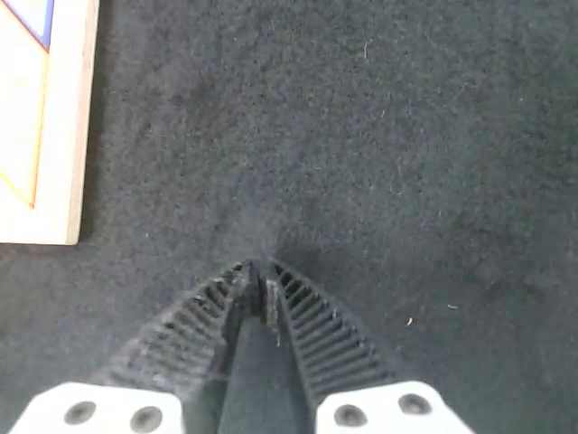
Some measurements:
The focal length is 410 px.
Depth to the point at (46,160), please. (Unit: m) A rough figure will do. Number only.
0.13
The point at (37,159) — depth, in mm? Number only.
132
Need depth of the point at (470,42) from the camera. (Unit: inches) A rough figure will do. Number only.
6
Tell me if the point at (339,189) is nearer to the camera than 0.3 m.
Yes
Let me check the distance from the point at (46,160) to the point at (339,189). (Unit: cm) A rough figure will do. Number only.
10
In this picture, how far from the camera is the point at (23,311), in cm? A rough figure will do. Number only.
14
